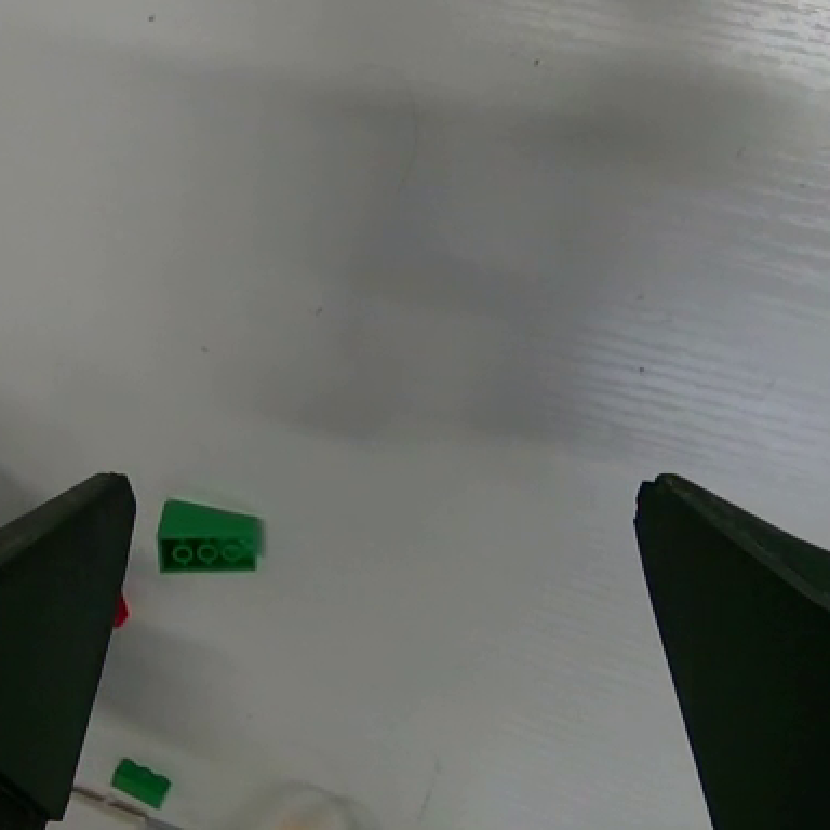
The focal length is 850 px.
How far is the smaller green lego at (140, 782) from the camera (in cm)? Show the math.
Actual size ≈ 2.4 cm
Edge pixels: (115, 770), (165, 795)
Size in pixels = √((165 − 115)² + (795 − 770)²) = 56 px
Distance from the camera = focal length × actual size ÷ size in pixels = 850 × 2.4 ÷ 56 = 36.4 cm
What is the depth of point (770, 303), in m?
0.21
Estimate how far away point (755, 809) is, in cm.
10.3
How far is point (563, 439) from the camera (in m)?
0.24
